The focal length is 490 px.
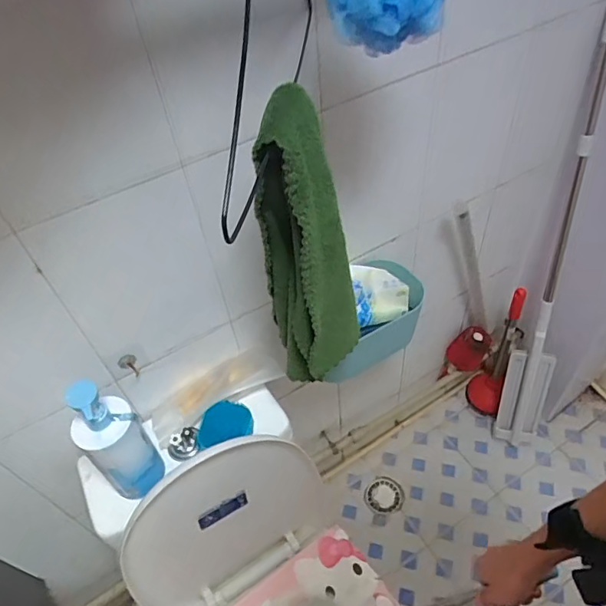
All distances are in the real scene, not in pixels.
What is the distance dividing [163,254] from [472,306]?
929 millimetres

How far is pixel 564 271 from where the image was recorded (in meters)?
1.30

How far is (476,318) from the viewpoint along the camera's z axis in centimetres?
141.0

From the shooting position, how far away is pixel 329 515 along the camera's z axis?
4.729 ft

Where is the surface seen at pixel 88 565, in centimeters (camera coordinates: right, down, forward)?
(-44.9, 55.0, 103.0)

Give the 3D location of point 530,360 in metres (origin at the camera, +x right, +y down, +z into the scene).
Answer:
(0.618, 0.155, 1.337)

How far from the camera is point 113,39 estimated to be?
488 millimetres

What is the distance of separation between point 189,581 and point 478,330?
93.2cm

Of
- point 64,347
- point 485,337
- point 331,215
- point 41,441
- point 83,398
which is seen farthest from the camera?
point 485,337

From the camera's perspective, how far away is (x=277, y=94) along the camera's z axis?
1.420 feet

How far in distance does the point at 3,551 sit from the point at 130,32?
91.7 cm

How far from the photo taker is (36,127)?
1.722 ft

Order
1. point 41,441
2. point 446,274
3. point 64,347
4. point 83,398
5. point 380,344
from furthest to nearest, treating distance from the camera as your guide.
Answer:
point 446,274, point 380,344, point 41,441, point 64,347, point 83,398

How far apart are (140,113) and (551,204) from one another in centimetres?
99.9

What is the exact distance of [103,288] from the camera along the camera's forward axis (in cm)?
72.4

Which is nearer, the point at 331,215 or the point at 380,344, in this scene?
the point at 331,215

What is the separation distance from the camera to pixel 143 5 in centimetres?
45.8

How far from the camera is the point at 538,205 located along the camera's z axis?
3.842ft

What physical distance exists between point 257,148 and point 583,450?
61.75 inches

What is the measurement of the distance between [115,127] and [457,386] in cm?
140.1

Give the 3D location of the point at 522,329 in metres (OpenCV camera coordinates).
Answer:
(0.684, 0.082, 1.531)

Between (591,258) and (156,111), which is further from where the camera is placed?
(591,258)

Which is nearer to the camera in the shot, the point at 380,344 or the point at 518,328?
the point at 380,344
